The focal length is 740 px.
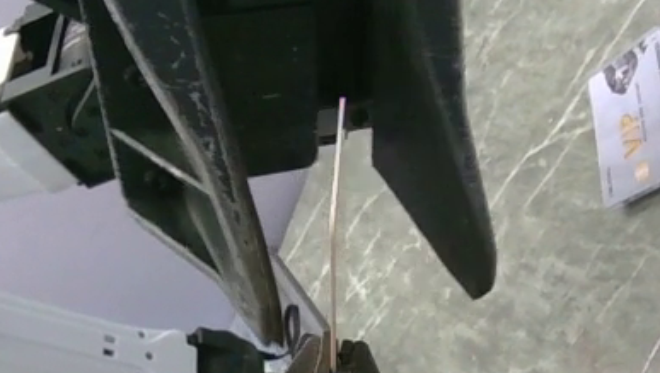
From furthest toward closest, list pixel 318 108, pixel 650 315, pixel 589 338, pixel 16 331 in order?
pixel 16 331 > pixel 589 338 > pixel 650 315 > pixel 318 108

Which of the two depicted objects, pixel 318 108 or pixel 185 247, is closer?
pixel 185 247

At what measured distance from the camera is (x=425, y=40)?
0.596 feet

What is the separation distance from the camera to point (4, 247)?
2.532ft

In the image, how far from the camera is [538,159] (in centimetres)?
48.7

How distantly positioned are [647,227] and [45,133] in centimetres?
30.2

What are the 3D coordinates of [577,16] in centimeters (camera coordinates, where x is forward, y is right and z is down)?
(49.4, 16.4, -11.2)

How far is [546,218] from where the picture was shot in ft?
1.52

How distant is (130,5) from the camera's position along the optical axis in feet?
0.55

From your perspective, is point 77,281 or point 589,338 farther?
point 77,281

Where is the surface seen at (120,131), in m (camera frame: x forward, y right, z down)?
(0.200, -0.055, -0.014)

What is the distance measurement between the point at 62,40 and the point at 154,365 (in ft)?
0.91

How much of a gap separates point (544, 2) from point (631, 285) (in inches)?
9.11

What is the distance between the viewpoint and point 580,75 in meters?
0.47

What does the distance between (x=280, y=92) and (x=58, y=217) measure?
63.0 cm

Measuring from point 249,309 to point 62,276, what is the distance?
696 mm

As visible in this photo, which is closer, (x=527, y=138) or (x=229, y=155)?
(x=229, y=155)

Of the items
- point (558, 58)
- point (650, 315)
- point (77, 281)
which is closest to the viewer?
point (650, 315)

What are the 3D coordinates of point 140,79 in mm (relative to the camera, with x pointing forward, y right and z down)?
(194, -48, -27)

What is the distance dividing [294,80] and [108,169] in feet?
0.47

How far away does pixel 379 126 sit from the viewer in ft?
0.70

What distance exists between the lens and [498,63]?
22.00 inches

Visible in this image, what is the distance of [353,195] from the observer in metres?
0.71
